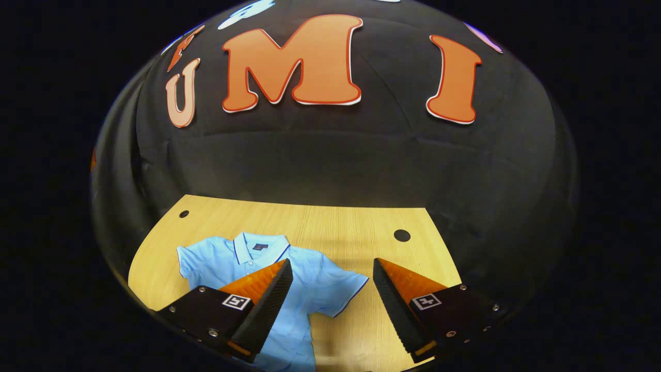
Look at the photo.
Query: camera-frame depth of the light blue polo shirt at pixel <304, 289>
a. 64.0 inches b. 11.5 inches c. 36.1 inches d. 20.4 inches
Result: b. 11.5 inches
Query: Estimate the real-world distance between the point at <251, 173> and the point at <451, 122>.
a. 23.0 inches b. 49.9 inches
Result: a. 23.0 inches
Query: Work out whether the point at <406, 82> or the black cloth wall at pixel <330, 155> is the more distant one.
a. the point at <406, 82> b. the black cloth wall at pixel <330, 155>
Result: b. the black cloth wall at pixel <330, 155>
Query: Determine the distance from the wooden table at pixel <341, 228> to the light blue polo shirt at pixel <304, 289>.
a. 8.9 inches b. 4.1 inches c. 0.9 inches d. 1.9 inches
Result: a. 8.9 inches
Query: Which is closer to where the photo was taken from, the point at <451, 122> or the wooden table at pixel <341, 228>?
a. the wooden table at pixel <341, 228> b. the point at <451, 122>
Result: b. the point at <451, 122>
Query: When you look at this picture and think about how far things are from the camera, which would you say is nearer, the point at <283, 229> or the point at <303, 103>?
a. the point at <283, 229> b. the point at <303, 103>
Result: b. the point at <303, 103>
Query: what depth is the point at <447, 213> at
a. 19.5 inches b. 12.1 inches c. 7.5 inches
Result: a. 19.5 inches
